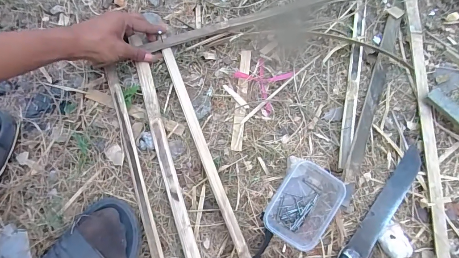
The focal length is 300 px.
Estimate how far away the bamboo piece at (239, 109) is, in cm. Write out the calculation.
Opposite edges: (246, 50), (236, 151)
Real size ≈ 16.4 cm
Size in the image = sqrt((246 - 236)^2 + (151 - 50)^2) = 101 px
Distance from the camera = focal length * real size / size in the image = 300 * 16.4 / 101 = 48.7 cm
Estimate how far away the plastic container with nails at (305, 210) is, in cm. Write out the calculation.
Opposite edges: (326, 170), (284, 241)
Real size ≈ 11.6 cm
Size in the image = sqrt((326 - 284)^2 + (241 - 170)^2) = 82 px
Distance from the camera = focal length * real size / size in the image = 300 * 11.6 / 82 = 42.4 cm
